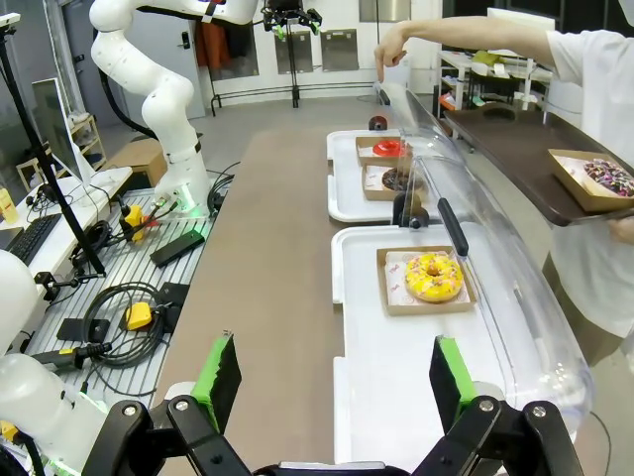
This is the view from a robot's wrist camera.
Which is nearer in depth, point column 169, row 177 or point column 413, row 348? Answer: point column 413, row 348
How much distance separates the camera from point column 209, row 205, in cm? Number only. Answer: 105.3
Where along the depth axis is point column 148, row 102, counting from the camera, in cm? Number only. Answer: 85.4
How far is point column 341, row 410 from point column 209, row 205, in cm? Number only. Answer: 81.3
